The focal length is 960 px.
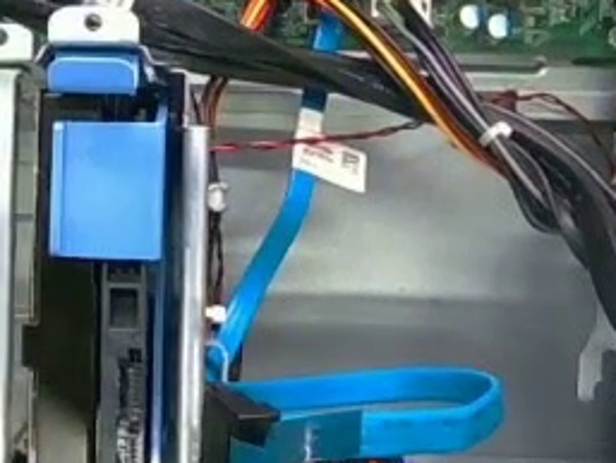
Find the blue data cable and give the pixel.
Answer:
[360,413]

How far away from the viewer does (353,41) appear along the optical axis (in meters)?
0.285

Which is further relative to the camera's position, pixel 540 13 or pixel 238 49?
pixel 540 13

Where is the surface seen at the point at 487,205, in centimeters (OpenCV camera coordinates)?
(6.3, -1.0, 35.1)

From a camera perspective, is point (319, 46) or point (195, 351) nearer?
point (195, 351)

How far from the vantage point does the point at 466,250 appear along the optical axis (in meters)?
0.351

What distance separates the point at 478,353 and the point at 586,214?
10.6 centimetres

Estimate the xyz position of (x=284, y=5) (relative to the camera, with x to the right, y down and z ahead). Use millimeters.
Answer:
(-8, -72, 302)

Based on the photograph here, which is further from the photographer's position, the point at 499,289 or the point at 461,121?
the point at 499,289

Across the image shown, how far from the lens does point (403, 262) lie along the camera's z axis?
34.9cm

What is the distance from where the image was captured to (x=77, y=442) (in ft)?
0.610

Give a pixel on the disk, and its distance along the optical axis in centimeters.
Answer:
(121,404), 18.7 centimeters

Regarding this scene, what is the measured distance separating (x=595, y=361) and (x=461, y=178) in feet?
0.273

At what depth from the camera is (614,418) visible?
1.178 ft

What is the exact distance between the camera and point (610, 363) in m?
0.299

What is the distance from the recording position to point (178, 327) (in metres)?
0.193

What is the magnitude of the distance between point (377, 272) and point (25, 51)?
197mm

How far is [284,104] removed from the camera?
323 millimetres

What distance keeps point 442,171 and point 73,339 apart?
0.634 ft
